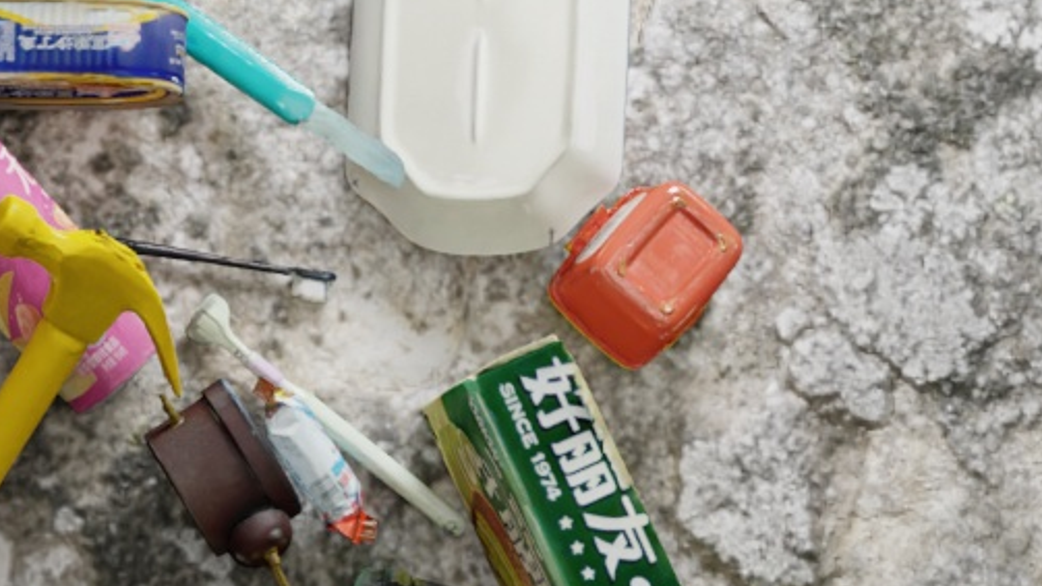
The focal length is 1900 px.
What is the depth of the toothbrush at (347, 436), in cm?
104.5
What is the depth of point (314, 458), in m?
1.00
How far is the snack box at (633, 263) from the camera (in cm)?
105.6
